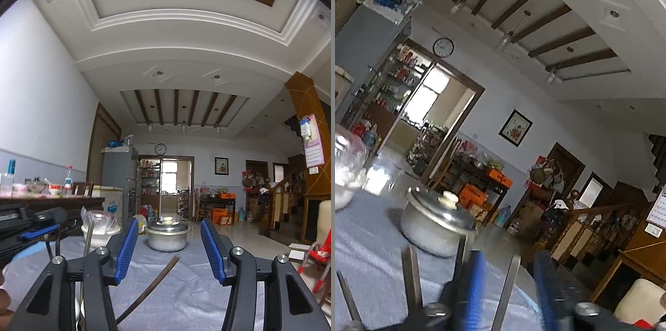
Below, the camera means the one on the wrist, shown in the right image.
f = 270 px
Would a ruler show the lidded steel pot at (437,221) as wider than 5.6 inches? (Y/N) Y
Where along the depth axis is the lidded steel pot at (437,221), counting from the camera? A rough figure will do. Reply in plain English. The picture puts the lidded steel pot at (437,221) at a depth of 24 inches.
